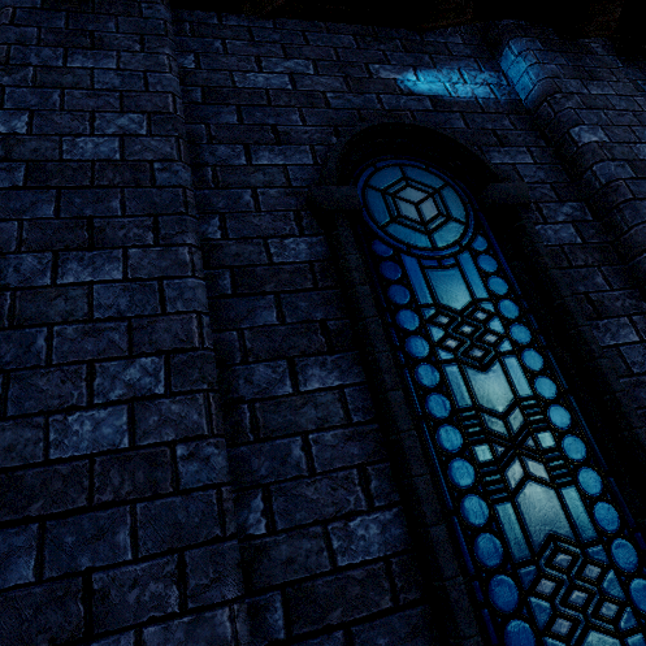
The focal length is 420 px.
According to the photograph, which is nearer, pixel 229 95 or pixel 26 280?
pixel 26 280

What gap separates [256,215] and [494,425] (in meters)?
1.74

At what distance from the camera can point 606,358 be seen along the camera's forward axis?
238 centimetres

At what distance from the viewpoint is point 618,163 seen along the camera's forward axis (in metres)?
3.14

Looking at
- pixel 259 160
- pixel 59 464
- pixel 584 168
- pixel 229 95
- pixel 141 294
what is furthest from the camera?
pixel 584 168

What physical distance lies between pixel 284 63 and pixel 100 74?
4.53ft

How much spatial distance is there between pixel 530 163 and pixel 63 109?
3.18m

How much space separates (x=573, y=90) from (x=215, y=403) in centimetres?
377

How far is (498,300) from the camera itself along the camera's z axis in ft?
8.49

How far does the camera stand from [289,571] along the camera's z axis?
1.64m

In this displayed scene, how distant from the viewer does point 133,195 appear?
2.04 meters

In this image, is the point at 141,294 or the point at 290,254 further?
the point at 290,254

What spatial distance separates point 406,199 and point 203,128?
4.61 feet

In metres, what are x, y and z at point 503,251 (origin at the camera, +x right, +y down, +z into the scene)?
(1.17, -0.47, 2.79)

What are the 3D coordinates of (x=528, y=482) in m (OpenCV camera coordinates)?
(1.00, 0.78, 2.08)

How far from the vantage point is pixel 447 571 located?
1.67 meters

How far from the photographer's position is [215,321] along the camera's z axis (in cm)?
206

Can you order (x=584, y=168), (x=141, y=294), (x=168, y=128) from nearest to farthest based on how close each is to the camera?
(x=141, y=294) < (x=168, y=128) < (x=584, y=168)

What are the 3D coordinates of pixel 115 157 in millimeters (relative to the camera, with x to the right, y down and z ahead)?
(-1088, -859, 2125)

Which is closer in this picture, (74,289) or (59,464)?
(59,464)

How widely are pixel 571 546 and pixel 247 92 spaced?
329cm

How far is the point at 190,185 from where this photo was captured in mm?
2192

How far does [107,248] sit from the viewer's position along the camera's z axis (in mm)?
1874
